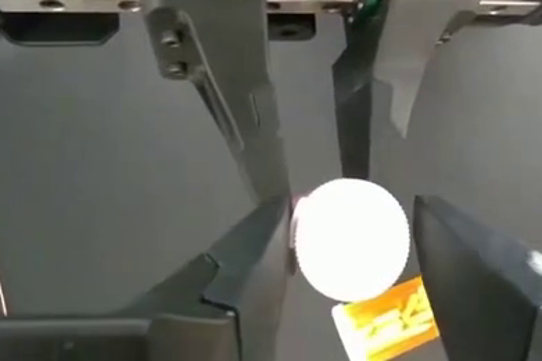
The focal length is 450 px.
Question: How far away from the fingertips is the white cap (m)?
Answer: 0.019 metres.

